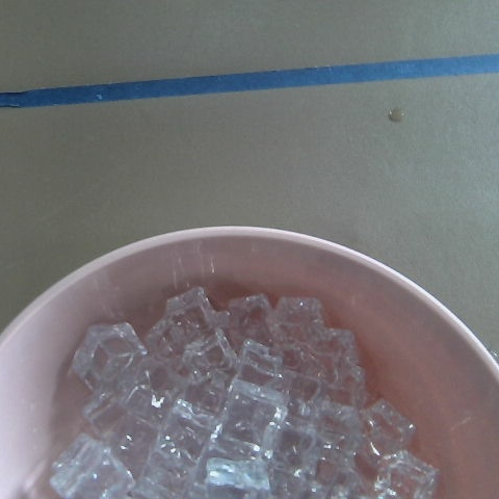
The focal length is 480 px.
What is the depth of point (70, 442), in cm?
21.9
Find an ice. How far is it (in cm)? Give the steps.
Pixel: (111, 348)
Edges: (76, 375), (133, 328)
Apparent size = sqrt((133 - 76)^2 + (375 - 328)^2) = 74 px
Actual size: about 3.2 cm
Depth = focal length * actual size / apparent size = 480 * 3.2 / 74 = 20.8 cm
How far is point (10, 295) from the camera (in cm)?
26.4
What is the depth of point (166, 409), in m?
0.210
